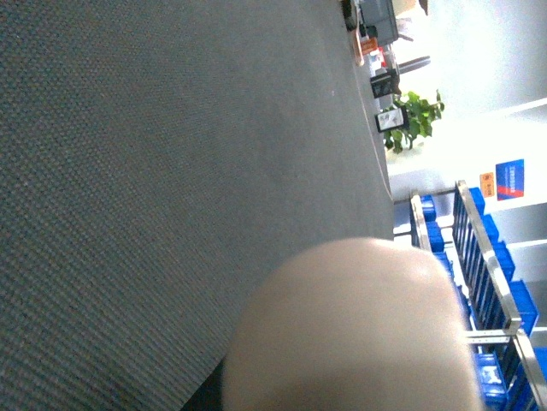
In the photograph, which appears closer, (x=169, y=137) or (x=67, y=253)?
(x=67, y=253)

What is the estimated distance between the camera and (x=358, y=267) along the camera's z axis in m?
0.077

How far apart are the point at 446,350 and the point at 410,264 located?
0.064 feet

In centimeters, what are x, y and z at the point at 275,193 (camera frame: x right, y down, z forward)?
(-0.5, -1.7, 29.0)

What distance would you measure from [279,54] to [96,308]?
33.6cm

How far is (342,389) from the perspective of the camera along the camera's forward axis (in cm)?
6.4

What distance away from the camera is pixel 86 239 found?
12.1 cm

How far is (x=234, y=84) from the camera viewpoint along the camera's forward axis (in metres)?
0.255

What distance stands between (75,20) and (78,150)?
0.054 m

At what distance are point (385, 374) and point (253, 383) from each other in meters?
0.028

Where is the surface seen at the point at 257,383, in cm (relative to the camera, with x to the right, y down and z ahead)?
(-0.5, 3.6, 7.2)

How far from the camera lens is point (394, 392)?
6.3 cm

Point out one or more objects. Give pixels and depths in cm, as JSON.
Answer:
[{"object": "blurred beige handle", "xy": [350, 335], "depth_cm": 6.9}]

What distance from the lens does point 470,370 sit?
0.234ft

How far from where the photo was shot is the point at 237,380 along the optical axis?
0.077m

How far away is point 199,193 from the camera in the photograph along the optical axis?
0.615 ft

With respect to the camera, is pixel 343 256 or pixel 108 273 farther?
pixel 108 273

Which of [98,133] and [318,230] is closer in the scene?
[98,133]
